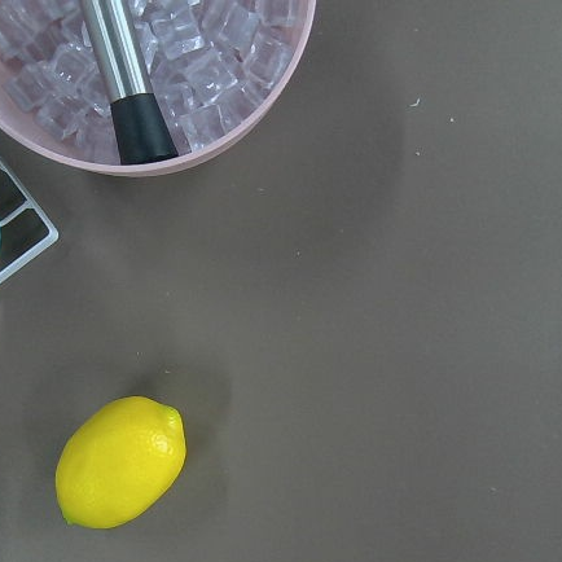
**To drop the yellow lemon out of the shot soonest, which way should the camera pan, right or left? Format: JSON**
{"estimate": "right"}

**The yellow lemon would fall on which page of a book spread, left or right, if the image is printed mirrored? Format: JSON**
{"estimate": "right"}

